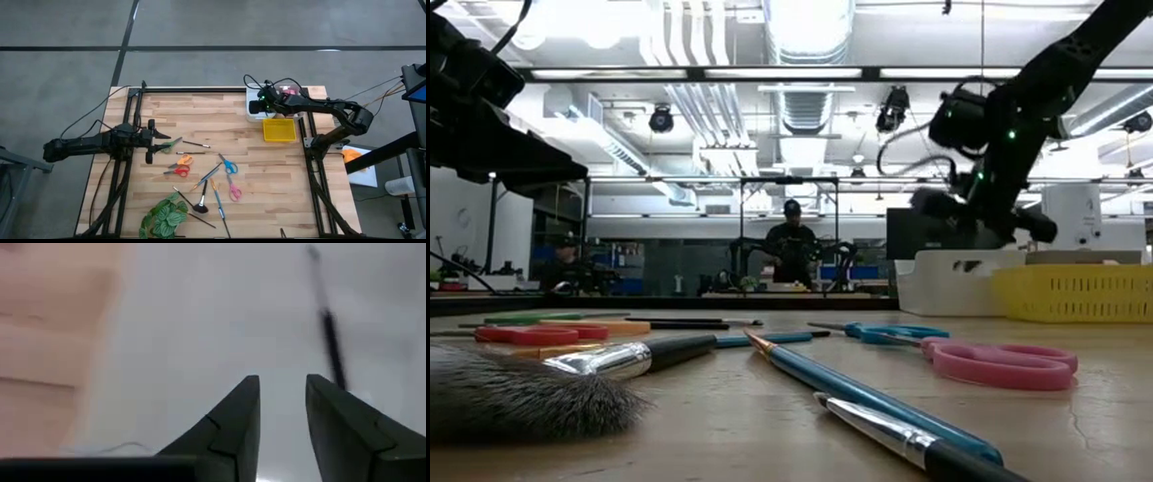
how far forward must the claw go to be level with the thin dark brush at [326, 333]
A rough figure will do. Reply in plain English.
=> Something like 7 centimetres.
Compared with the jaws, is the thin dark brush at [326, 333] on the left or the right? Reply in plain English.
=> Right, no doubt.
